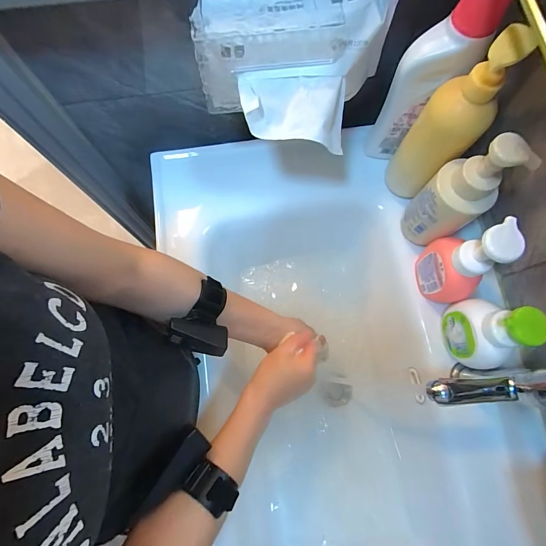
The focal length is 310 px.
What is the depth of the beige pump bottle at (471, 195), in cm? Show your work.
Edge pixels: (405, 238), (524, 139)
True size ≈ 20.2 cm
Size in the image = √((524 − 405)² + (238 − 139)²) = 155 px
Depth = focal length × true size / size in the image = 310 × 20.2 / 155 = 40.4 cm
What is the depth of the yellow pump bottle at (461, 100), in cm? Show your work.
Edge pixels: (535, 36), (386, 185)
True size ≈ 26.8 cm
Size in the image = √((535 − 386)² + (185 − 36)²) = 211 px
Depth = focal length × true size / size in the image = 310 × 26.8 / 211 = 39.4 cm
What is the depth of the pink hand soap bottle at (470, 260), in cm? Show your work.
Edge pixels: (415, 281), (525, 244)
True size ≈ 15.3 cm
Size in the image = √((525 − 415)² + (281 − 244)²) = 116 px
Depth = focal length × true size / size in the image = 310 × 15.3 / 116 = 40.9 cm
